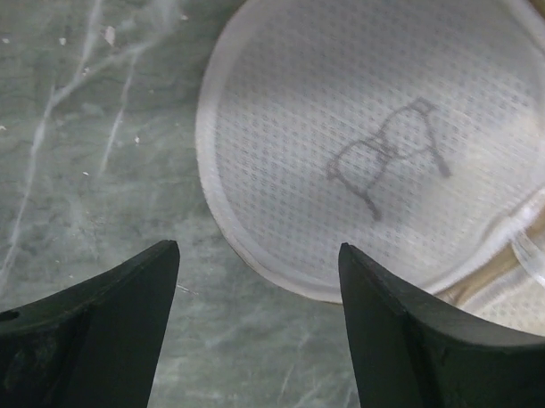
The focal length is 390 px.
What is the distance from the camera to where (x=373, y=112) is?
181mm

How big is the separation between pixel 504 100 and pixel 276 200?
0.394 ft

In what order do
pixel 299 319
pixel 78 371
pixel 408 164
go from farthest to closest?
1. pixel 299 319
2. pixel 408 164
3. pixel 78 371

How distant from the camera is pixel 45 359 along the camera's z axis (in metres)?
0.063

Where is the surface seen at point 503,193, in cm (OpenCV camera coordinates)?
(12.1, -0.5, 19.9)

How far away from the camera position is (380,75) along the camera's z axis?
0.176 m

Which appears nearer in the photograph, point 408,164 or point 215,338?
point 408,164

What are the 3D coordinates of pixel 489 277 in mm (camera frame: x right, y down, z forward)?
(122, 42, 215)

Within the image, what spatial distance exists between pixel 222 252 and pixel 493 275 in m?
0.152

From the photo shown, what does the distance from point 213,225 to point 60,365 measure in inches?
5.04

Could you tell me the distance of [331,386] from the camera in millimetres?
234

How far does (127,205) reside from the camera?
18.7cm

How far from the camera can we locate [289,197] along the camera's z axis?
192mm

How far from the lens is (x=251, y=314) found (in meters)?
0.213

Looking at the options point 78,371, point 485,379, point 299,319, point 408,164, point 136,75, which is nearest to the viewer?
point 485,379

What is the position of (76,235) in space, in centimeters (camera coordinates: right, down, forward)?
(-9.8, 1.6, 19.1)

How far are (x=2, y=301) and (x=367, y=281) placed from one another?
195 millimetres

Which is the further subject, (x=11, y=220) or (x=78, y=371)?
(x=11, y=220)

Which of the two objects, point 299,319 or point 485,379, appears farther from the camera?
point 299,319

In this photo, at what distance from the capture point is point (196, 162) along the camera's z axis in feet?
0.600

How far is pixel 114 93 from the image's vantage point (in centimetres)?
17.0

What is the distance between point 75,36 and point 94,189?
0.221 feet
